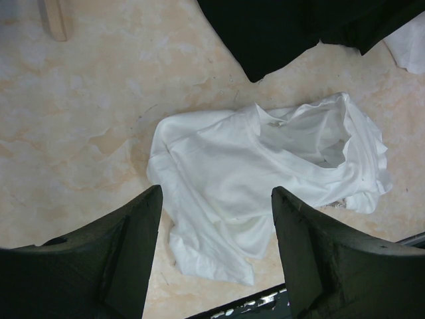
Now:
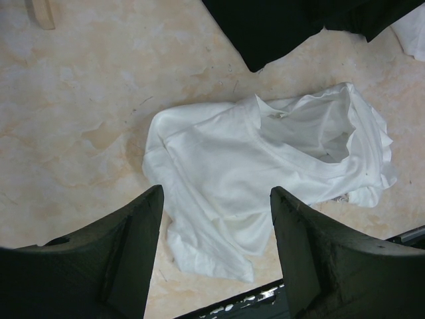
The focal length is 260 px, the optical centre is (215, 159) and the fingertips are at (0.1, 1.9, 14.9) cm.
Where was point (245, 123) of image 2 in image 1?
[245, 129]
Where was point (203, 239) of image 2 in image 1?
[205, 241]
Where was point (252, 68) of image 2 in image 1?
[251, 79]
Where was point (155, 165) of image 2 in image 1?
[159, 169]
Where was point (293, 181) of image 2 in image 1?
[291, 185]
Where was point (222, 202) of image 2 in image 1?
[223, 205]
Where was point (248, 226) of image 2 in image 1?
[249, 229]
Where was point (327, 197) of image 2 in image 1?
[324, 202]
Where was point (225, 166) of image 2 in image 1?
[226, 170]
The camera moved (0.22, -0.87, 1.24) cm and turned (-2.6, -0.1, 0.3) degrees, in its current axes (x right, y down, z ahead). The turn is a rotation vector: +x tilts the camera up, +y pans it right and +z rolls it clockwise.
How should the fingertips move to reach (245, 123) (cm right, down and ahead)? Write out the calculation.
In image 1: (245, 129)
Lens distortion: small
With the camera's turn undone = (245, 129) rotated by (2.6, 0.1, -0.3) degrees = (245, 117)
Parallax in y = 117 - 123 = -6 px, too small to triangulate
Depth ≈ 29.8 cm
Right of the camera = (x - centre x) * depth / focal length = (245 - 215) * 29.8 / 260 = 3.4 cm
Down from the camera = (y - centre y) * depth / focal length = (123 - 159) * 29.8 / 260 = -4.1 cm
Offset = (right, down, depth) - fingertips = (3.4, -4.1, 29.8) - (0.1, 1.9, 14.9) = (3.3, -6.0, 14.9) cm
Between the fingers? no
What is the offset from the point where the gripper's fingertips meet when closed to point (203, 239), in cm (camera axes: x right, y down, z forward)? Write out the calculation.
In image 1: (205, 241)
Lens distortion: small
With the camera's turn undone = (205, 241) rotated by (2.6, 0.1, -0.3) degrees = (206, 228)
Parallax in y = 228 - 239 = -11 px
Pixels from centre = 228 - 159 = 69 px
Depth = (focal length * move down - pixels from centre * move ahead) / parallax = (260 * (-0.87) - 69 * 1.24) / (-11) = (-226.2 - 85.56) / (-11) = -311.76 / (-11) = 28.3 cm
Right of the camera = (x - centre x) * depth / focal length = (203 - 215) * 28.3 / 260 = -1.3 cm
Down from the camera = (y - centre y) * depth / focal length = (239 - 159) * 28.3 / 260 = 8.7 cm
Offset = (right, down, depth) - fingertips = (-1.3, 8.7, 28.3) - (0.1, 1.9, 14.9) = (-1.4, 6.8, 13.4) cm
Between the fingers? no
